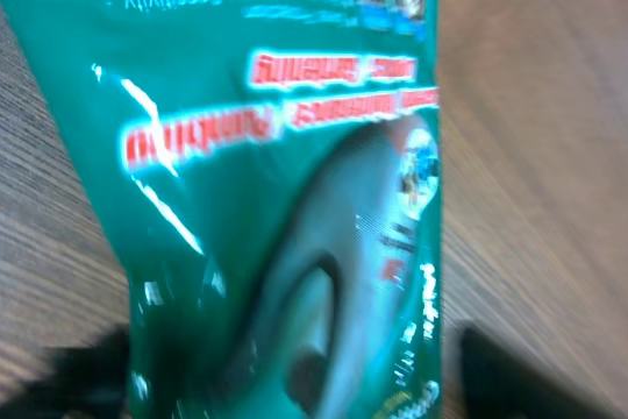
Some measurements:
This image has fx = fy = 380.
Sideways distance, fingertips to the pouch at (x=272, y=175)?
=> Centering the tool tip on the pouch at (x=272, y=175) calls for a sideways translation of 6 millimeters to the left.
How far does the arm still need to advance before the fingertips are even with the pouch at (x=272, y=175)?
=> The fingertips would draw level with the pouch at (x=272, y=175) after a forward move of 24 millimeters.
